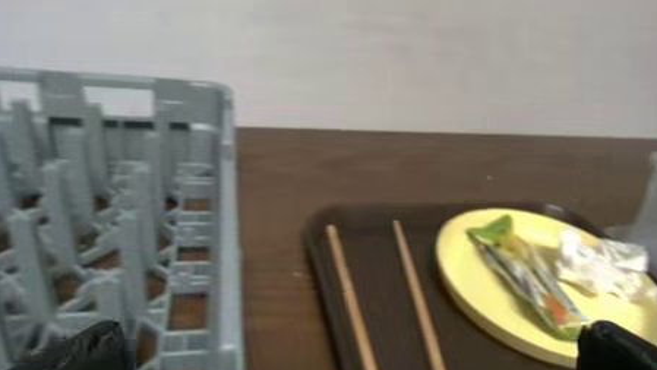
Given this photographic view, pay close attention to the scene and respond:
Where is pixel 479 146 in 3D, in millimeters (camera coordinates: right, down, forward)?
(213, -54, 661)

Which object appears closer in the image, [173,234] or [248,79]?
[173,234]

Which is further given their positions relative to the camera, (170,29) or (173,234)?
(170,29)

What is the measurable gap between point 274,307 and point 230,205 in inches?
4.01

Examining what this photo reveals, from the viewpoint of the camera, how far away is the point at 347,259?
40.2 centimetres

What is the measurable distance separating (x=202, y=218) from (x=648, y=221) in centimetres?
42.4

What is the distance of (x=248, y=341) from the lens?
317 mm

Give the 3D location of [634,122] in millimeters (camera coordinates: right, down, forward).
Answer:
(513, -106, 769)

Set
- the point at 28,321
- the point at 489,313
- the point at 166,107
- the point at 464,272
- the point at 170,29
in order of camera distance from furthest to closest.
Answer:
the point at 170,29 → the point at 166,107 → the point at 464,272 → the point at 489,313 → the point at 28,321

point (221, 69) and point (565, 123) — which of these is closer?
point (221, 69)

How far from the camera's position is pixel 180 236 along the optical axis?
39.5 centimetres

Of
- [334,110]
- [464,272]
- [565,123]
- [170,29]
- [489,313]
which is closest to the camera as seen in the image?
[489,313]

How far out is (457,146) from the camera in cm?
65.1

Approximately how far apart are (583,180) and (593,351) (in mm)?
591

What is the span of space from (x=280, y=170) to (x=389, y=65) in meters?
0.214

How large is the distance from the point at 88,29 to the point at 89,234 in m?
0.253

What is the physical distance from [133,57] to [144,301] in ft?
1.113

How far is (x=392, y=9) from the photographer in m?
0.584

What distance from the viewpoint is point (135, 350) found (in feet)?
0.957

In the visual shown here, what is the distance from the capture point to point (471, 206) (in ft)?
1.626

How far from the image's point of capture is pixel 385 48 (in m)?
0.608

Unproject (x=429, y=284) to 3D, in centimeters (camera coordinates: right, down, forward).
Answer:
(8.3, 8.1, 38.6)

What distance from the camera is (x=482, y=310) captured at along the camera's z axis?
0.347m
